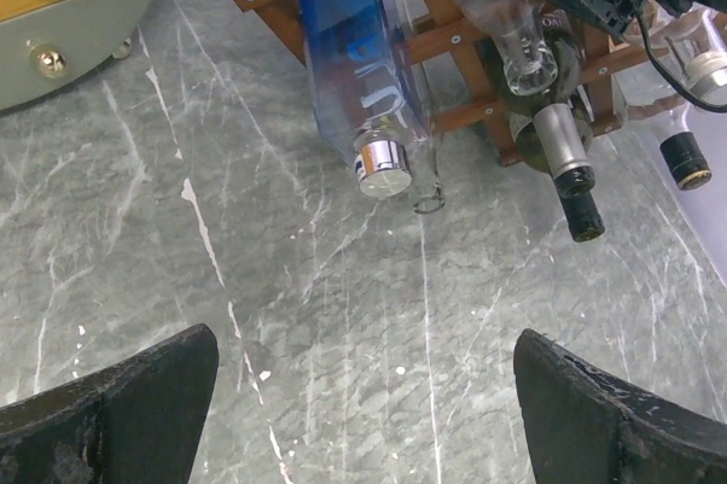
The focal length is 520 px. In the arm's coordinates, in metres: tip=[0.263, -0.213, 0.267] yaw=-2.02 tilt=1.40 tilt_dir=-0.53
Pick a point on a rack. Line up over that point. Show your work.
Rack: at (445, 31)
Spot straight below the gripper: (229, 459)
Error right in the picture ≈ 0.091 m
Error up in the picture ≈ 0.290 m
Picture right, in the arm's axes = (cos(yaw), sin(yaw)) = (cos(-2.02), sin(-2.02)) = (-0.434, -0.901)
Picture up, in the arm's axes = (-sin(yaw), cos(yaw)) = (0.901, -0.434)
Move = error right × picture right + error up × picture up = 0.091 × (-0.434, -0.901) + 0.290 × (0.901, -0.434) = (0.222, -0.208) m
New position = tip + move = (0.263, -0.213) + (0.222, -0.208) = (0.485, -0.421) m
Distance to move = √(0.222² + (-0.208)²) = 0.304 m
Lined up before moving (within 0.02 m)? 0.304 ≥ 0.02, so no
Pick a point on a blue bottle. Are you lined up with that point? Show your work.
Blue bottle: at (370, 112)
Spot straight below the gripper: (229, 459)
Error right in the picture ≈ 0.034 m
Error up in the picture ≈ 0.185 m
Picture right, in the arm's axes = (cos(yaw), sin(yaw)) = (cos(-2.02), sin(-2.02)) = (-0.434, -0.901)
Picture up, in the arm's axes = (-sin(yaw), cos(yaw)) = (0.901, -0.434)
Move = error right × picture right + error up × picture up = 0.034 × (-0.434, -0.901) + 0.185 × (0.901, -0.434) = (0.152, -0.111) m
New position = tip + move = (0.263, -0.213) + (0.152, -0.111) = (0.415, -0.324) m
Distance to move = √(0.152² + (-0.111)²) = 0.188 m
Lined up (within 0.02 m)? 0.188 ≥ 0.02, so no
